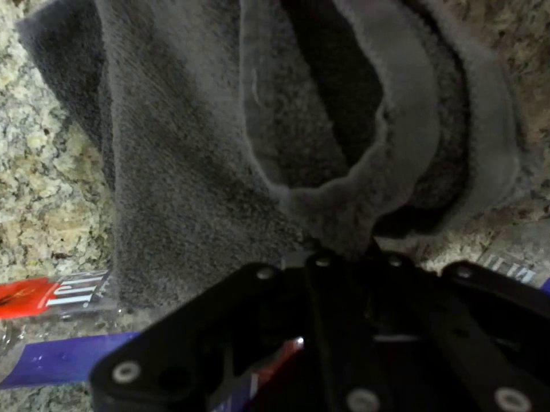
Query: Please report the distance between the lens and pixel x=34, y=329. Report lengths in mm. Use a full sentence.
Result: The range from the camera to pixel x=34, y=329 is 324 mm.
Query: I need to know: is pixel x=480, y=105 over 300 mm from the camera? Yes or no?
Result: No.
Query: i need the depth for pixel x=414, y=160
Report lengths in mm. Use a full sentence.
Result: From the lens, pixel x=414, y=160 is about 135 mm away.
Query: pixel x=12, y=350 further from lens than pixel x=497, y=115
Yes or no?
Result: Yes.
Query: Is pixel x=31, y=111 less than 150 mm away from where the picture was taken? Yes or no?
Result: No.
